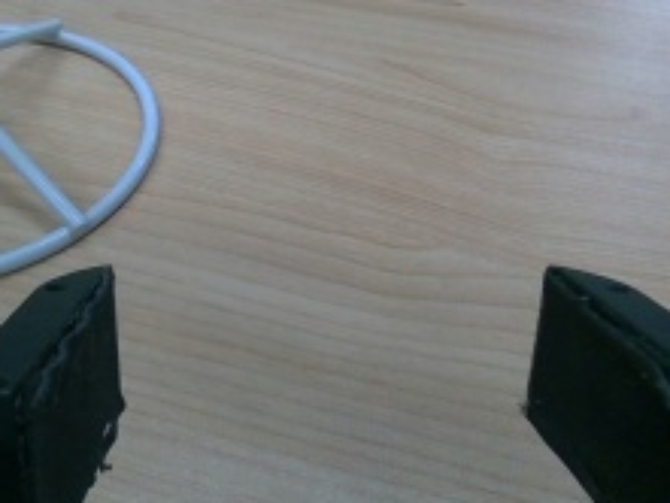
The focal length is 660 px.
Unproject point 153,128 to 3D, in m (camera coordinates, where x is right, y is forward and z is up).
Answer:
(-0.061, 0.215, 0.041)

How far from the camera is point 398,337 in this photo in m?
0.173

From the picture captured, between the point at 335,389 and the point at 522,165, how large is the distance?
108mm

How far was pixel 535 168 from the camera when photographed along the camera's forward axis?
22.4 centimetres

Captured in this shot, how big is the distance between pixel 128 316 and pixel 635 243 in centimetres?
14.8

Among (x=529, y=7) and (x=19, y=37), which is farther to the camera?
(x=529, y=7)

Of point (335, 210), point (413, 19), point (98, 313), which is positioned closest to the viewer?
point (98, 313)

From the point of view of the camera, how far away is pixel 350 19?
0.280 m

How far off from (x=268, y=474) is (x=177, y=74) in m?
0.160

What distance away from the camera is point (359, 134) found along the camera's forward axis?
228 mm

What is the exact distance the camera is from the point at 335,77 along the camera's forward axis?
0.250 m

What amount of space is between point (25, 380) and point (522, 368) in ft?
0.431

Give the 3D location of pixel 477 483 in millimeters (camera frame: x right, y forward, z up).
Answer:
(31, 148, -51)

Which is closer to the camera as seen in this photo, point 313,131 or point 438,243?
point 438,243

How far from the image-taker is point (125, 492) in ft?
0.452

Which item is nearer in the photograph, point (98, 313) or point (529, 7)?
point (98, 313)

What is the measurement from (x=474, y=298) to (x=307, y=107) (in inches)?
3.76

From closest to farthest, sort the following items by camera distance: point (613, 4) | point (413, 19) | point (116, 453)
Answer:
point (116, 453)
point (413, 19)
point (613, 4)

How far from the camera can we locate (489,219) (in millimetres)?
206

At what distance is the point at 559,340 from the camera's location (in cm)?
10.0

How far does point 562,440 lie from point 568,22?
0.776 feet

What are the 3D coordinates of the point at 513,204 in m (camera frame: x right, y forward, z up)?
(0.055, 0.211, 0.014)

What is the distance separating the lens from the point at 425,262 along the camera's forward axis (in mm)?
191
